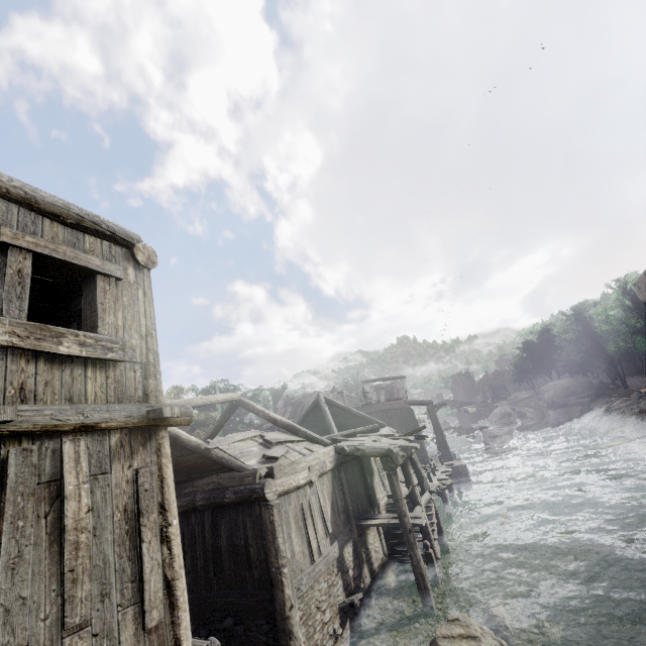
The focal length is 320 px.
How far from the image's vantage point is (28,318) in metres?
5.71

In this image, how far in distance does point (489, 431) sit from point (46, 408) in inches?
1731

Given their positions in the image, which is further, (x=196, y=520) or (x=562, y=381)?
(x=562, y=381)

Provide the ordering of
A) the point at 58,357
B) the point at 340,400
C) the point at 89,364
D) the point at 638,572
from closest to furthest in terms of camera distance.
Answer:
1. the point at 58,357
2. the point at 89,364
3. the point at 638,572
4. the point at 340,400

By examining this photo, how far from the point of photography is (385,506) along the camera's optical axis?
52.5ft

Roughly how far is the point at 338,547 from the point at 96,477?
32.7ft

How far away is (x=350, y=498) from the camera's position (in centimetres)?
1321

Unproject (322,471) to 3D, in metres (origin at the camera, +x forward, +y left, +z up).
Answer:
(11.80, 0.02, -5.44)

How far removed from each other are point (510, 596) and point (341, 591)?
229 inches

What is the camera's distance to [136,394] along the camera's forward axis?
4320 millimetres

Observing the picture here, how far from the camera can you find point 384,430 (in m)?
20.6

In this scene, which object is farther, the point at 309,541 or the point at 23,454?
the point at 309,541

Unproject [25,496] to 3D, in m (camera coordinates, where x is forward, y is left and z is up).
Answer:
(2.96, 2.72, -1.59)

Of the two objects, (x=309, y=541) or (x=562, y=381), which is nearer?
(x=309, y=541)

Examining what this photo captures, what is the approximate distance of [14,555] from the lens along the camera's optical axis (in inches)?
110

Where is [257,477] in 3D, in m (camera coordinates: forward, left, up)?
(9.22, 1.86, -4.42)

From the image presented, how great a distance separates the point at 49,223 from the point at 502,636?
45.6ft

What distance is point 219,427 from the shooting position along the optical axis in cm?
1575

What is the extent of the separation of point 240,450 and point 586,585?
39.7ft

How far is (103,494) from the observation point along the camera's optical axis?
3.55m

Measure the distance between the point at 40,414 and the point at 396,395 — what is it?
30727mm

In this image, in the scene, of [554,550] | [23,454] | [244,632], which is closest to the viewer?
[23,454]

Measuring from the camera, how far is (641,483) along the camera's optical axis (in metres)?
17.1
